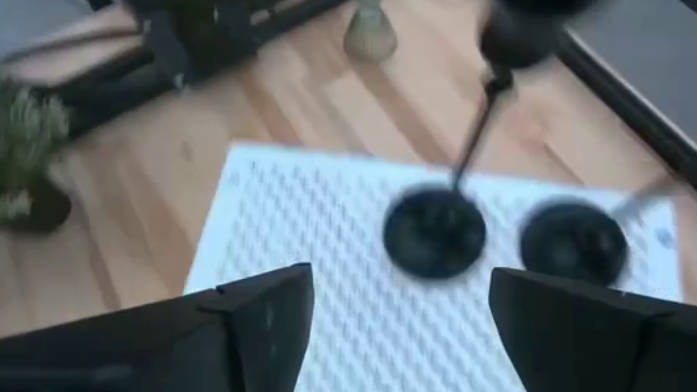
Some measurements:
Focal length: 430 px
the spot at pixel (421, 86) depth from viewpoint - 530 millimetres
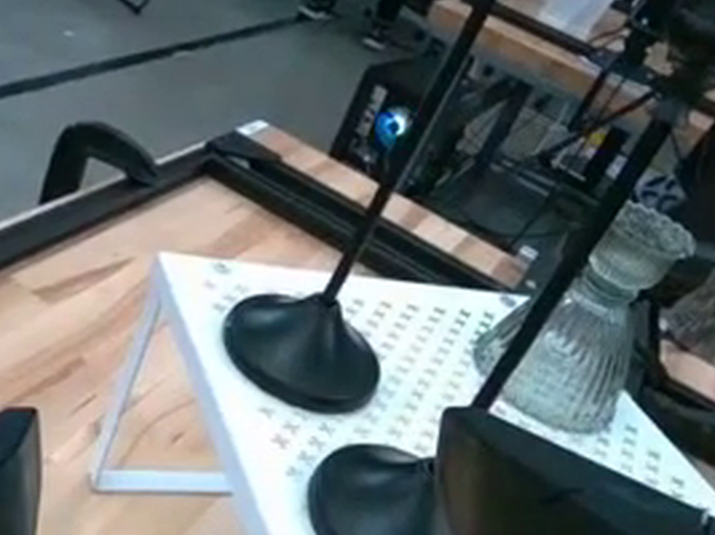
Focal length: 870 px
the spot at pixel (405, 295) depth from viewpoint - 460 millimetres
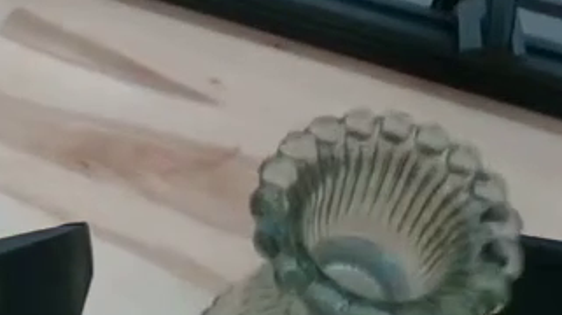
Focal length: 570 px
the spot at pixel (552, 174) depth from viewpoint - 207 millimetres
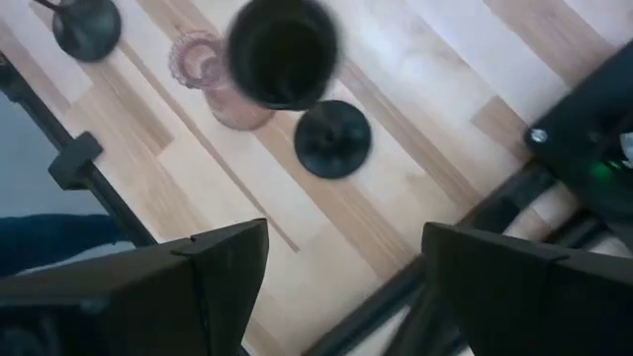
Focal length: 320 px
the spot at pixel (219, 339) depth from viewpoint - 75 millimetres
